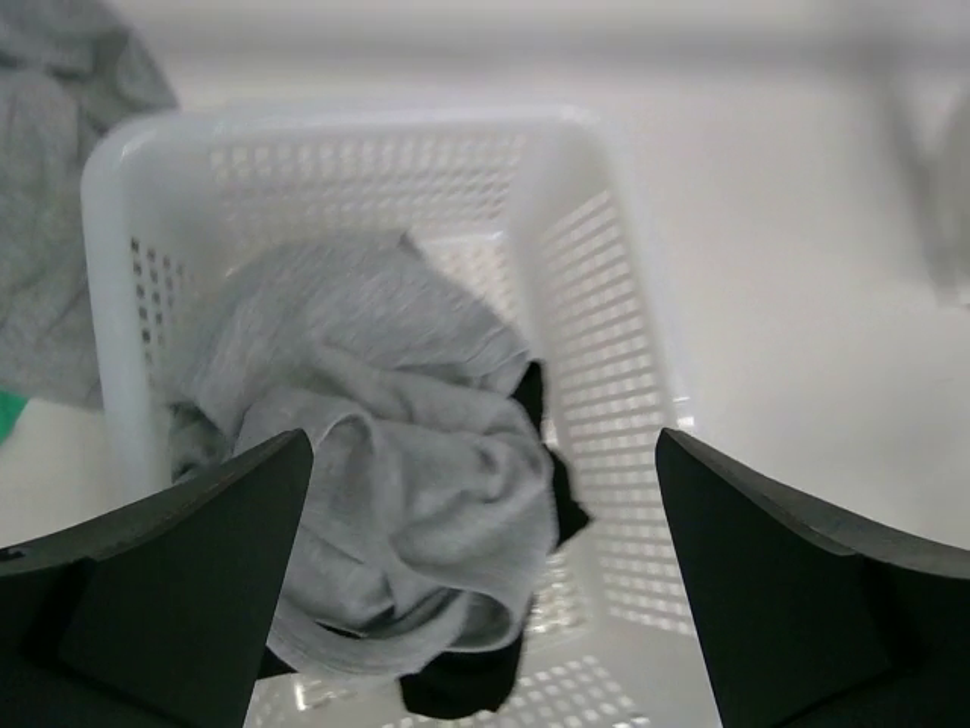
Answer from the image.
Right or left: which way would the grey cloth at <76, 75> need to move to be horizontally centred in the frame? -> right
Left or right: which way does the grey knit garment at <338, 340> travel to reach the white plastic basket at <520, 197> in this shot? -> right
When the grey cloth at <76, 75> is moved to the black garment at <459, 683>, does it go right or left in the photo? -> right
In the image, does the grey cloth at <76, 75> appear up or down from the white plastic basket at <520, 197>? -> up
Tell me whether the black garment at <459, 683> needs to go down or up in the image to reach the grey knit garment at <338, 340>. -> up
